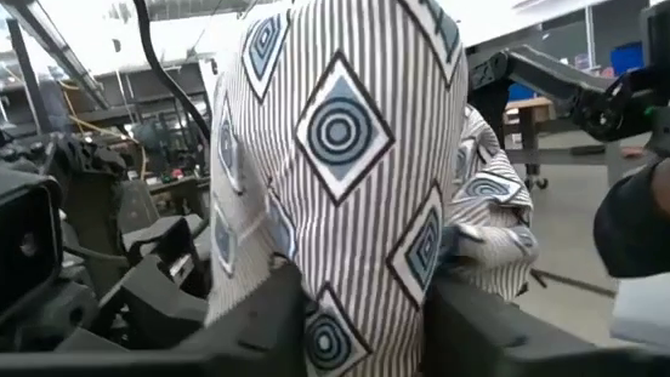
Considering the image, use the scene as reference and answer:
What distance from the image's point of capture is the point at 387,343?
0.266 ft

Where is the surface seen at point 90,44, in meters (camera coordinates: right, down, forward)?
(-2.633, -1.554, 4.118)

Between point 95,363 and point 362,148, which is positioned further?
point 362,148

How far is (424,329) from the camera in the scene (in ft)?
0.286

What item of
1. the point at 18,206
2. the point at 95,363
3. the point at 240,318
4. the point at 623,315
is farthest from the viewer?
the point at 623,315

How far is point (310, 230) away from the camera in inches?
3.16

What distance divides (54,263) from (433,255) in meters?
0.160

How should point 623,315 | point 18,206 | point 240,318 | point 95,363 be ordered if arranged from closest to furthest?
point 95,363 → point 240,318 → point 18,206 → point 623,315

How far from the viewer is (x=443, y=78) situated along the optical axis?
0.253 feet

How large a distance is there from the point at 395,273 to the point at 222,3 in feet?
15.354

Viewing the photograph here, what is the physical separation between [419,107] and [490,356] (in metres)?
0.045

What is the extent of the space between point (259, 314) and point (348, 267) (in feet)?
0.066

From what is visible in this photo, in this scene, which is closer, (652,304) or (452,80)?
(452,80)

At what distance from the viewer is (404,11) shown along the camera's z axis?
7.3cm

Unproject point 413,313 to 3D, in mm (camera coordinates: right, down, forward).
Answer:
(16, 26, 83)

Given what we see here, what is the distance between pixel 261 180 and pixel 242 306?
0.032m

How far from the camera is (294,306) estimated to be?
76mm

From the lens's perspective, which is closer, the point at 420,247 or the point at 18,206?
the point at 420,247

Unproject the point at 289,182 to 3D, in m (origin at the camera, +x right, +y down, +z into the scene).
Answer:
(-0.010, -0.001, 0.083)

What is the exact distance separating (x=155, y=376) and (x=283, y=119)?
0.058 meters

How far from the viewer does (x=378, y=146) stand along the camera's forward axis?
76 mm

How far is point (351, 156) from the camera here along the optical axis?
0.251 feet

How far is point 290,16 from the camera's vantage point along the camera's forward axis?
80mm
